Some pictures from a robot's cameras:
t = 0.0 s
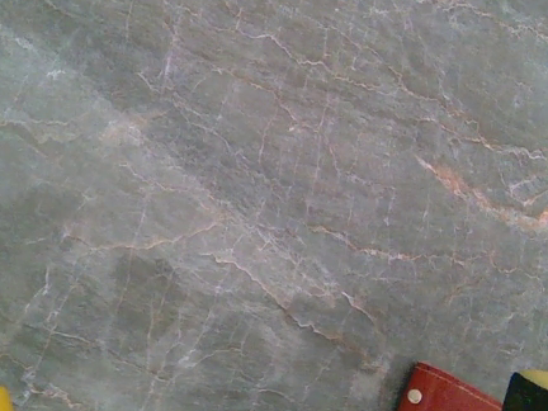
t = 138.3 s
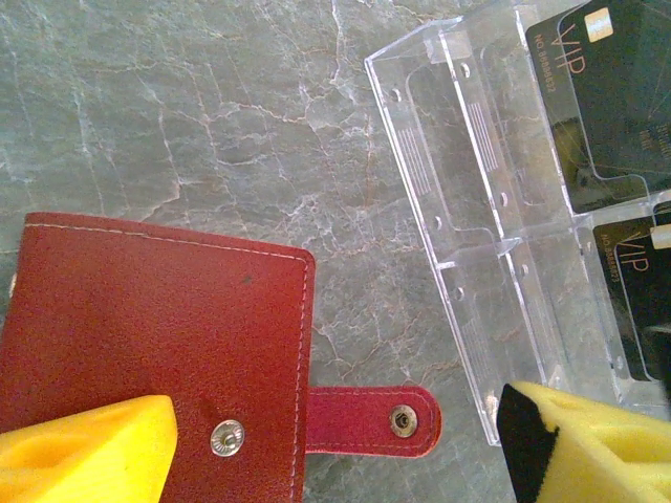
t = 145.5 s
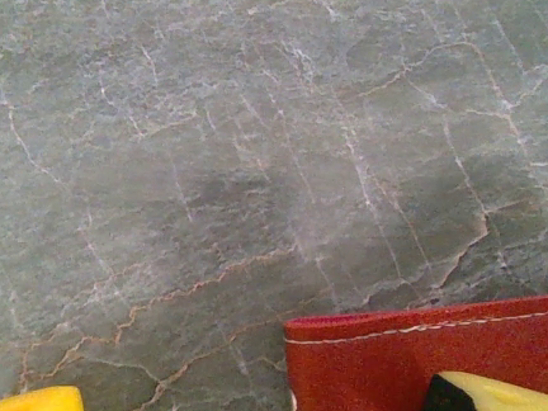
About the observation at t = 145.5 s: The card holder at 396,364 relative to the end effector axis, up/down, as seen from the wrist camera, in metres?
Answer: up 0.006 metres
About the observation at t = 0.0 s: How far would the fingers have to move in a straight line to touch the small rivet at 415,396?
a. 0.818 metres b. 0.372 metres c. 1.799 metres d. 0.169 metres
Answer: d
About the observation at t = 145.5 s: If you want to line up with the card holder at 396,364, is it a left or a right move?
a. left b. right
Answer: b
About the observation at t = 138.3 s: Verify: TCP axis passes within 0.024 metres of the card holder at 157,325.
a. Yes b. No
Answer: b
